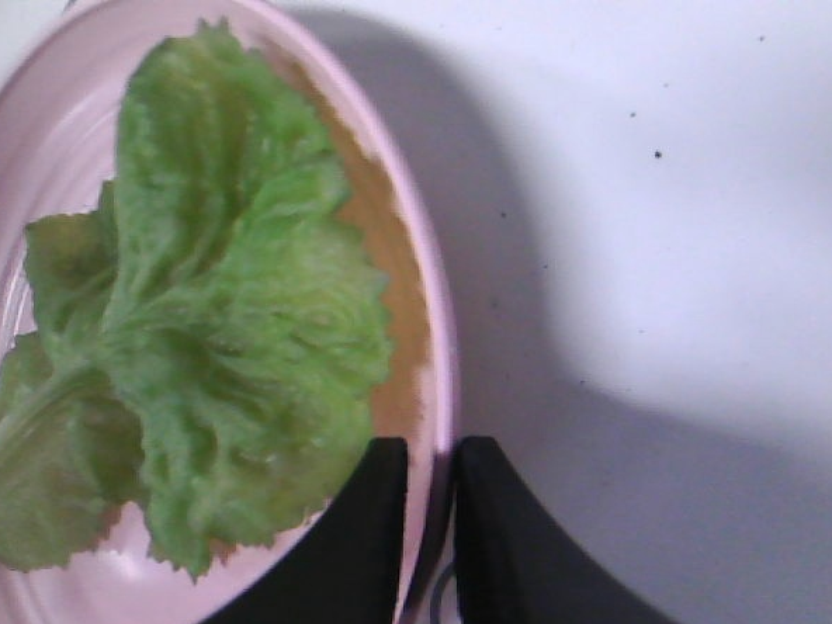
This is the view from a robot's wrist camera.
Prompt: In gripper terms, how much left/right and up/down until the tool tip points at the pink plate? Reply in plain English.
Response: Along its own axes, the gripper should go toward the pink plate by 10.2 centimetres left and 8.5 centimetres down.

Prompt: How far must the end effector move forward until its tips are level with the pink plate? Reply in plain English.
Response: Ignoring sideways offset, the pink plate is ahead of the fingertips along the tool axis by 5.9 centimetres.

